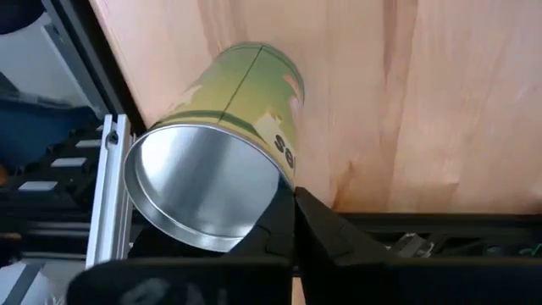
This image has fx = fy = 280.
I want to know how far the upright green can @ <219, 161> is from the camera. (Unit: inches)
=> ~4.6 in
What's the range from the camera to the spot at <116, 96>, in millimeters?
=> ~194 mm
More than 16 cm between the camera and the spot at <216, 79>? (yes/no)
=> no
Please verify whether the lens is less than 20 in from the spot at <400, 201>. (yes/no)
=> yes
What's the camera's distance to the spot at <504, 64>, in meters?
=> ~0.151 m
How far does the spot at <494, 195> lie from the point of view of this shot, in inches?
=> ~7.9 in
